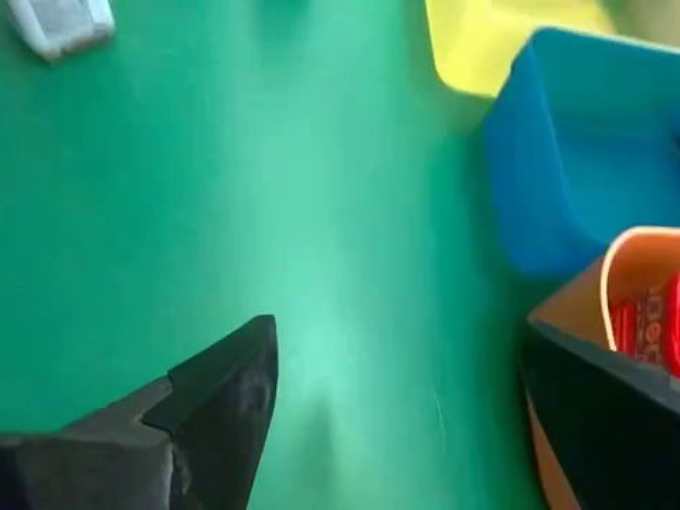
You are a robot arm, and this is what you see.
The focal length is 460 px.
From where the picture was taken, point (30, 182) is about 21 centimetres away.
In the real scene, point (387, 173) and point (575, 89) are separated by 13 centimetres, point to point.
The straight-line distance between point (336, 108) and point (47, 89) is 15 centimetres.
